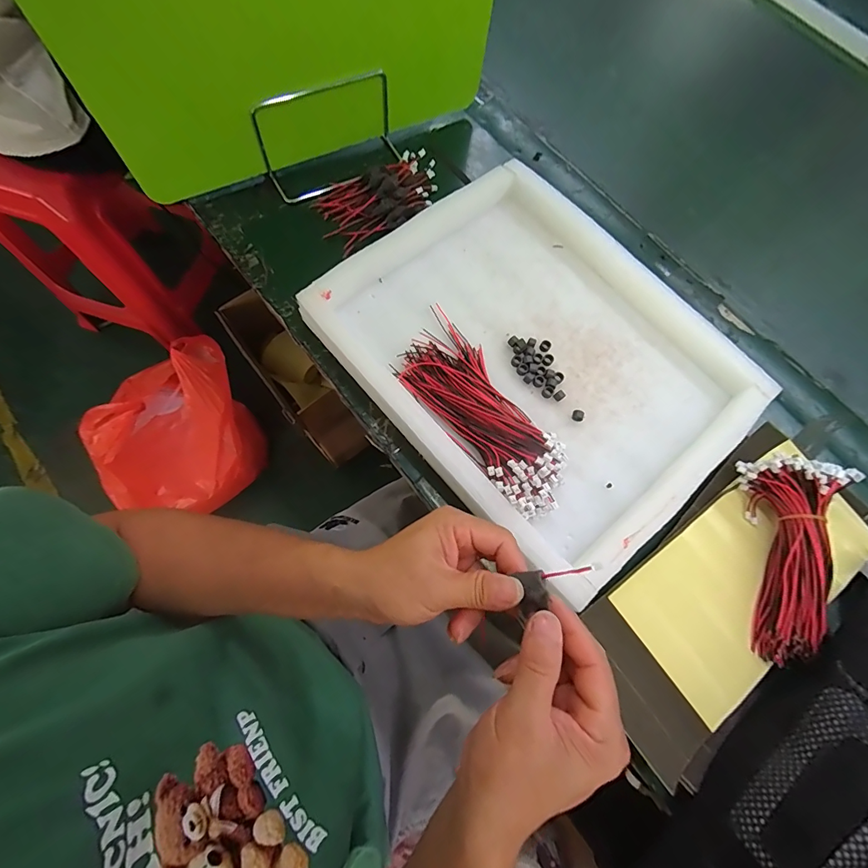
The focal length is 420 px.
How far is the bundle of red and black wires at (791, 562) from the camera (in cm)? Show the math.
Endpoints: (793, 455), (810, 657)
True size ≈ 17.1 cm
Size in pixels = sqrt((810 - 793)^2 + (657 - 455)^2) = 203 px
Depth = focal length * true size / size in pixels = 420 * 17.1 / 203 = 35.4 cm
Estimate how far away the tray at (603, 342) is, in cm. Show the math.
Endpoints: (395, 229), (683, 507)
True size ≈ 37.8 cm
Size in pixels = sqrt((683 - 395)^2 + (507 - 229)^2) = 400 px
Depth = focal length * true size / size in pixels = 420 * 37.8 / 400 = 39.7 cm
